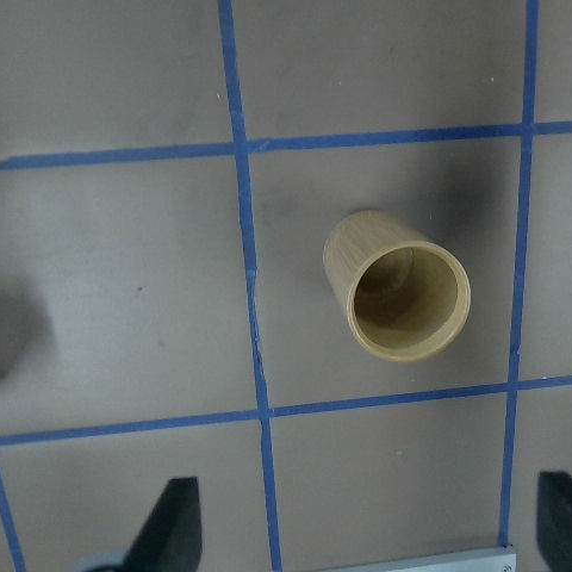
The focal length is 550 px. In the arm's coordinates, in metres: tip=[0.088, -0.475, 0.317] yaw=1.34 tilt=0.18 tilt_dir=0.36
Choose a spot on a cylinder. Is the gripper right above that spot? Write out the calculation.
Cylinder: pixel (402, 291)
Going straight down, the gripper lands at: (300, 265)
Gap right in the picture ≈ 0.084 m
Gap up in the picture ≈ -0.022 m
Picture right, in the arm's axes = (cos(yaw), sin(yaw)) = (cos(1.34), sin(1.34)) = (0.229, 0.973)
Picture up, in the arm's axes = (-sin(yaw), cos(yaw)) = (-0.973, 0.229)
Move = gap right × picture right + gap up × picture up = 0.084 × (0.229, 0.973) + (-0.022) × (-0.973, 0.229) = (0.041, 0.077) m
Target = tip + move = (0.088, -0.475) + (0.041, 0.077) = (0.129, -0.398) m
Distance to move = √(0.041² + 0.077²) = 0.087 m
Lined up (within 0.02 m)? 0.087 ≥ 0.02, so no
